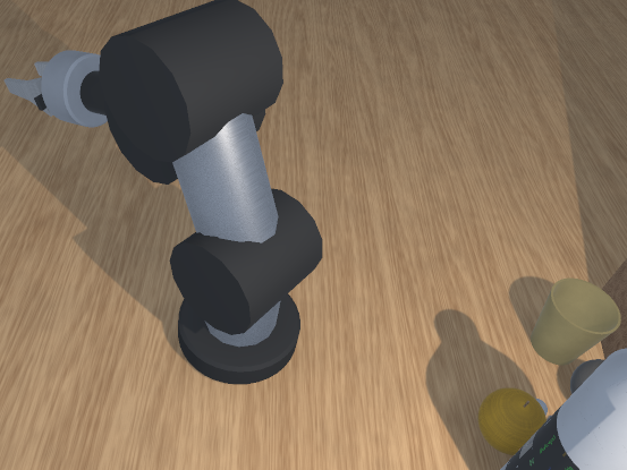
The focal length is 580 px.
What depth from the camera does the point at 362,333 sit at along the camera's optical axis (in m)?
0.739

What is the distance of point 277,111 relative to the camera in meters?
1.055

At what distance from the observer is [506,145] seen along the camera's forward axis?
1103mm

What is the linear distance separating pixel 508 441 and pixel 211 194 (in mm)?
402

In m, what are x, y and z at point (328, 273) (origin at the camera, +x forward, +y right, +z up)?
(0.800, 0.020, -0.053)

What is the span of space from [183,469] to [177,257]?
0.213 meters

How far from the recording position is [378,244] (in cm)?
85.8

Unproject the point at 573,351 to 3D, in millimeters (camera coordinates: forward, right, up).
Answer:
(725, 320, -144)

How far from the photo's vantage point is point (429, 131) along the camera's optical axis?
1091mm

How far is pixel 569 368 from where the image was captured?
29.76 inches

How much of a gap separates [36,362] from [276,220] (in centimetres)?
31.4

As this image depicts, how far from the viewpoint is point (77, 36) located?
112.1 cm

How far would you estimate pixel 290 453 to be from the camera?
613 millimetres

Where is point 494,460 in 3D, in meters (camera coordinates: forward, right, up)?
(0.648, 0.201, -0.250)

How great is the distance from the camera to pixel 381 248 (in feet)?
2.796

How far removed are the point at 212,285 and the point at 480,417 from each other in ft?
1.084
